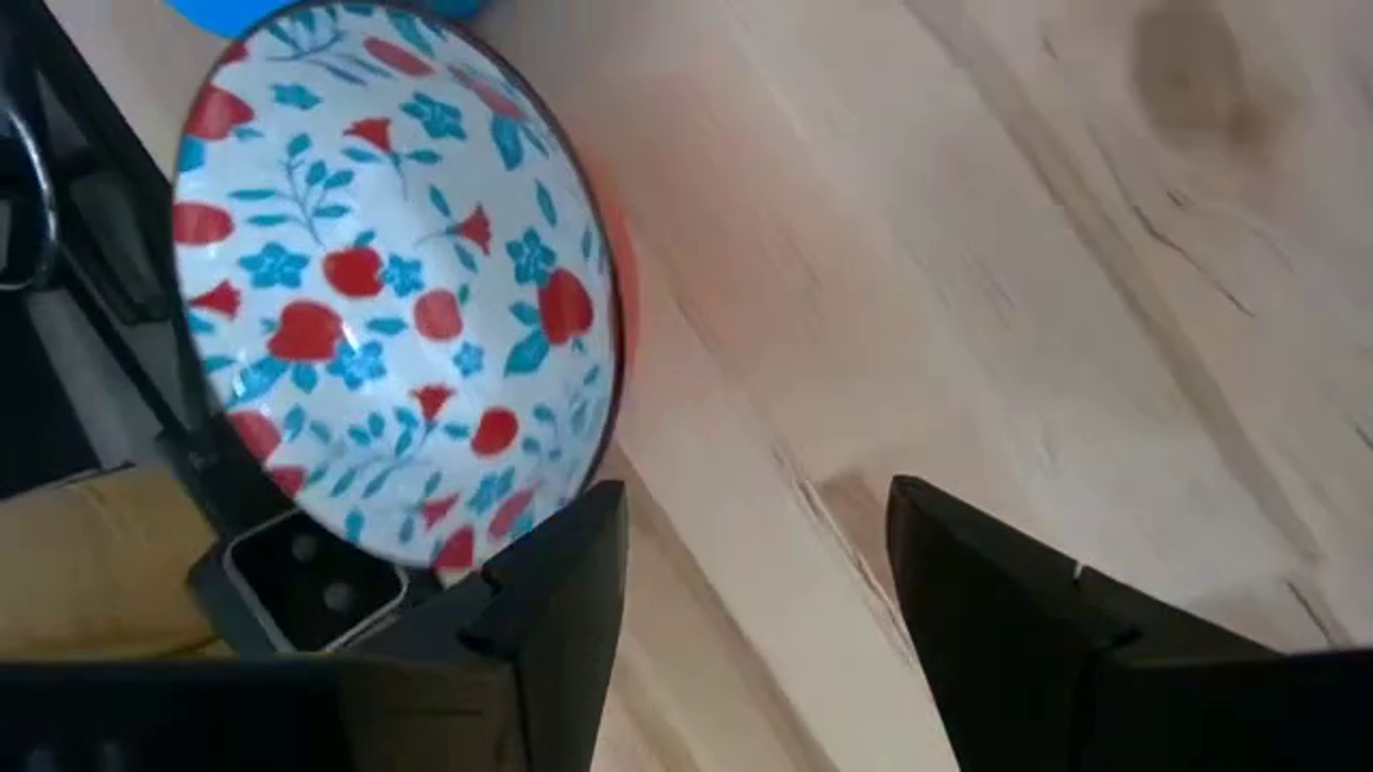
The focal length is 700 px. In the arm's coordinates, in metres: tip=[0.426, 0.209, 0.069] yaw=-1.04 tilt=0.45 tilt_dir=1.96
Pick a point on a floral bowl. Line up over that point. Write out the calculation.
Floral bowl: at (397, 269)
Where the gripper would land: (869, 382)
Error right in the picture ≈ -0.115 m
Error up in the picture ≈ 0.026 m
Picture right, in the arm's axes = (cos(yaw), sin(yaw)) = (cos(-1.04), sin(-1.04)) = (0.506, -0.862)
Picture up, in the arm's axes = (-sin(yaw), cos(yaw)) = (0.862, 0.506)
Move = error right · picture right + error up · picture up = -0.115 · (0.506, -0.862) + 0.026 · (0.862, 0.506) = (-0.036, 0.112) m
Target = tip + move = (0.426, 0.209) + (-0.036, 0.112) = (0.390, 0.321) m
Length of the move = √((-0.036)² + 0.112²) = 0.118 m
Already lined up (within 0.02 m)? 0.118 ≥ 0.02, so no
